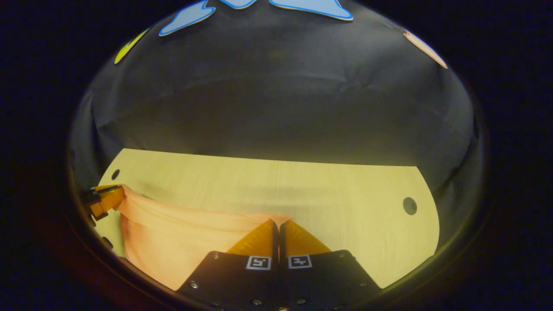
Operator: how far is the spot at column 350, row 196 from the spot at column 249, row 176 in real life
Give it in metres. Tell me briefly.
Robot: Around 0.198 metres, point to point.
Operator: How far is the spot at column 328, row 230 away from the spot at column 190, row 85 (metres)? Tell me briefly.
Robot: Straight line: 0.361 metres.
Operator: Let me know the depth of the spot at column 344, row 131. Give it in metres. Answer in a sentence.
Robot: I'd say 0.240 metres.
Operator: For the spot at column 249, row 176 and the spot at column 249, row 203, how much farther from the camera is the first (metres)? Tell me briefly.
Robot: Just about 0.046 metres.
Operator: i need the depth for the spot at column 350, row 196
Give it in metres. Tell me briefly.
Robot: About 0.225 metres.
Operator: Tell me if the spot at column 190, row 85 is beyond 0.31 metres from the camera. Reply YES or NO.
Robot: NO
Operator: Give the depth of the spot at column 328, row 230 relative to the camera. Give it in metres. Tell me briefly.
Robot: Roughly 0.176 metres.
